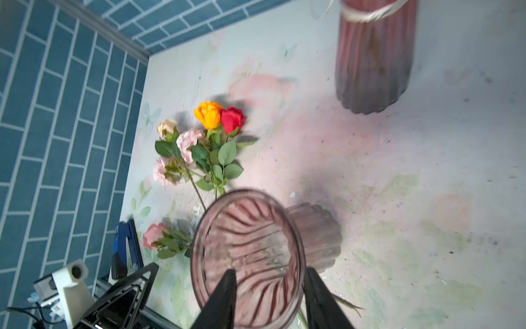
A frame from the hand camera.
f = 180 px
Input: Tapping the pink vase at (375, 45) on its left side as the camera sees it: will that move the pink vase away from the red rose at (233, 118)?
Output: Yes.
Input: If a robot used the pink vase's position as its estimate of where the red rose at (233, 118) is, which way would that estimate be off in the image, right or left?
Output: Right.
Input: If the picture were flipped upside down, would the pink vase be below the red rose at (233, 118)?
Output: Yes.
